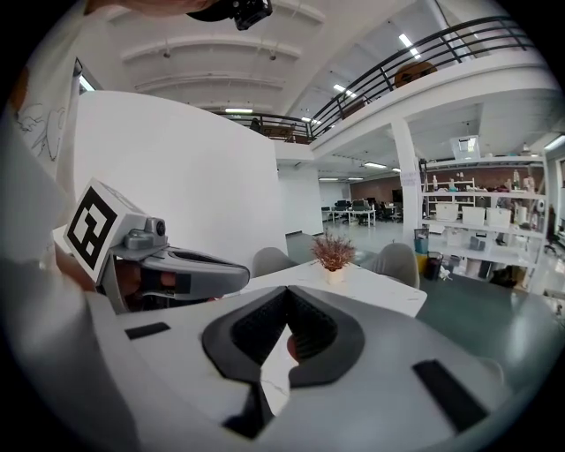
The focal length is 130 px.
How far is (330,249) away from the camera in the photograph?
22.98 inches

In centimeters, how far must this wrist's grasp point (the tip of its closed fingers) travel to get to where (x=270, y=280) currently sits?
70.6

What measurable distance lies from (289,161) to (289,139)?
793mm

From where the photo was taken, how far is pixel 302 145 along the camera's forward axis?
352.1 cm

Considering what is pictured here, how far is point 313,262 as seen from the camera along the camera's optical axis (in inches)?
35.57

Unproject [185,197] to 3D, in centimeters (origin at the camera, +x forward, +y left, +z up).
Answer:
(113.1, 98.8, 24.2)

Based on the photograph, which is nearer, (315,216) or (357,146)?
(357,146)

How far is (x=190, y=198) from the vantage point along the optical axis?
3.795 ft

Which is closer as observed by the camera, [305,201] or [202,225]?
[202,225]

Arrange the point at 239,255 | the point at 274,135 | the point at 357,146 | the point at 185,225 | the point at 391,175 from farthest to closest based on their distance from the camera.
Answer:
1. the point at 391,175
2. the point at 274,135
3. the point at 357,146
4. the point at 239,255
5. the point at 185,225

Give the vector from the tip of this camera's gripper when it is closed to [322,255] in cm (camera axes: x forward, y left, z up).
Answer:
(50.6, -18.5, -10.9)

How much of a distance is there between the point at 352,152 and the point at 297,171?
194.1 centimetres

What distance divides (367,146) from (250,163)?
3.386 meters

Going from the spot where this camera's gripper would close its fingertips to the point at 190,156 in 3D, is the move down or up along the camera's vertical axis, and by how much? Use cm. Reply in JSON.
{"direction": "up", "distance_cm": 71.1}

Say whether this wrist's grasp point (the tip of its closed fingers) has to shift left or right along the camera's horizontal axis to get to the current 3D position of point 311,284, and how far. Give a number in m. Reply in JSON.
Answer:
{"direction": "right", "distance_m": 0.142}

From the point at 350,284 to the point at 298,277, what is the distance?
288mm

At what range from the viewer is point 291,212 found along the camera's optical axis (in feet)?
15.161

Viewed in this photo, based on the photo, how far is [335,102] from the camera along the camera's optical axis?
8.767 ft

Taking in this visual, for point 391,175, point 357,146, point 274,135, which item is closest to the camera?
point 357,146

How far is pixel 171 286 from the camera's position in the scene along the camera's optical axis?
0.095 meters

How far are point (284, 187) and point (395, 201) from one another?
439.8 centimetres

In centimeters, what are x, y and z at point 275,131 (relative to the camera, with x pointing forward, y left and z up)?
(360.1, 29.0, 273.1)

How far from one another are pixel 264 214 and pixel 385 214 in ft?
17.310

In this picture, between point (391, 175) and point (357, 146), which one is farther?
point (391, 175)

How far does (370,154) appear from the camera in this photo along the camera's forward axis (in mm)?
3613

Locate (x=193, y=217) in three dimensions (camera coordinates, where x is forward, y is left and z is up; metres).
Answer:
(1.191, 0.926, 0.041)

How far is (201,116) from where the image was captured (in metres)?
1.092
